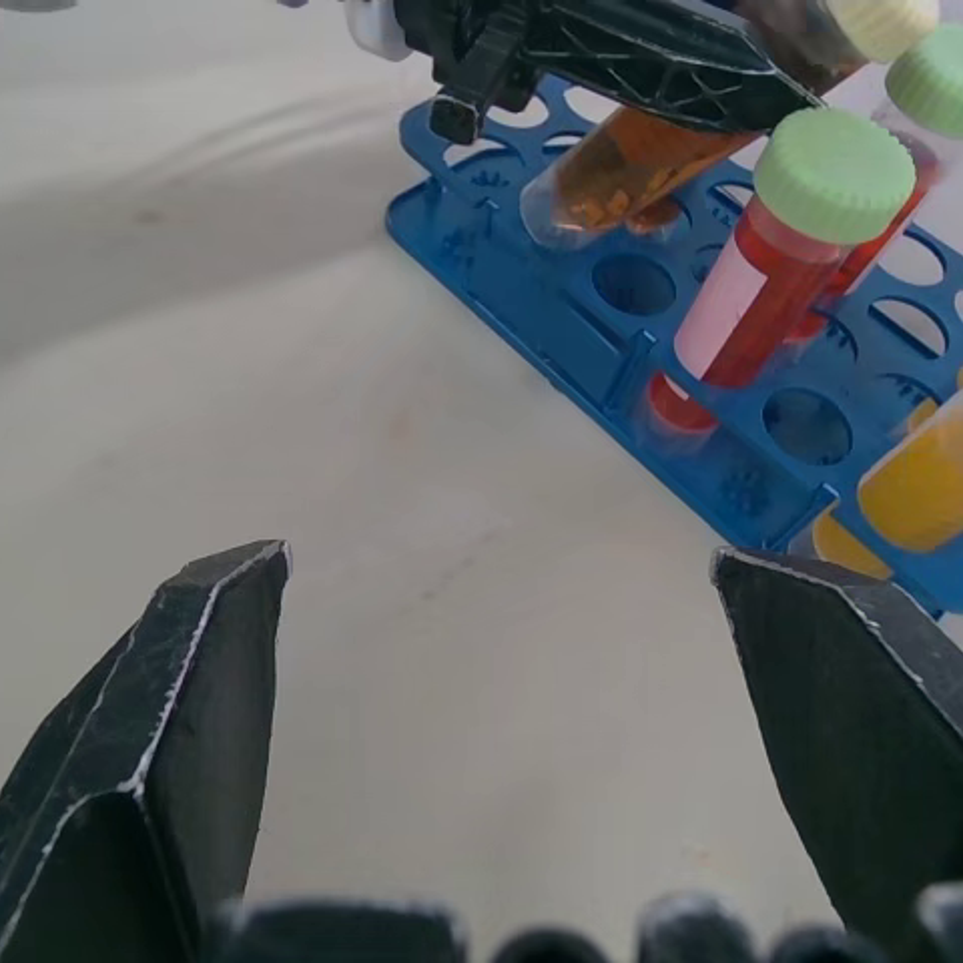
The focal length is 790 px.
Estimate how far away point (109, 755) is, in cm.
6.0
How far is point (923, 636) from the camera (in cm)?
6.9
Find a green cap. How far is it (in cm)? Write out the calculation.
Location: (835, 175)
Edges: (769, 143), (900, 209)
Size in pixels = √((900 - 769)² + (209 - 143)²) = 147 px
Real size ≈ 3.2 cm
Depth = focal length × real size / size in pixels = 790 × 3.2 / 147 = 17.2 cm
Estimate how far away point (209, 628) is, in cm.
7.3
